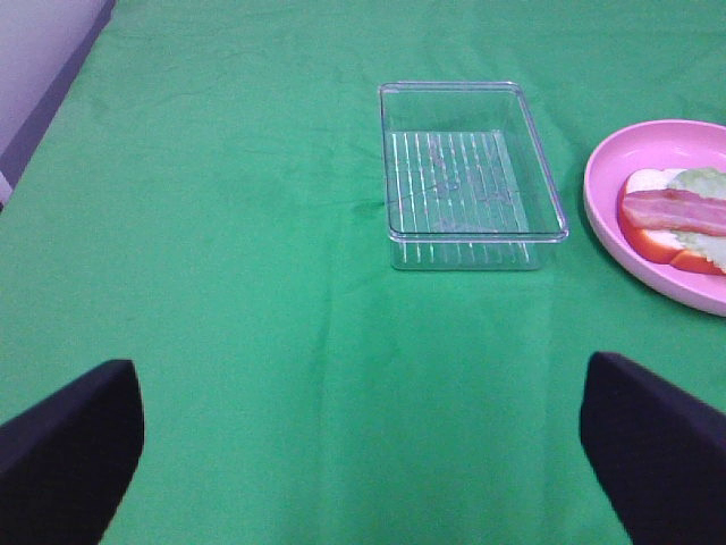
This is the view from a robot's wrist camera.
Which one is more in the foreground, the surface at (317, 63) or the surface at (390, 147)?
the surface at (390, 147)
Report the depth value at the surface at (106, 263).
approximately 44 cm
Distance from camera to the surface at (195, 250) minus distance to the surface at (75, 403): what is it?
approximately 36 cm
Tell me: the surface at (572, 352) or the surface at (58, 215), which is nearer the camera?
the surface at (572, 352)
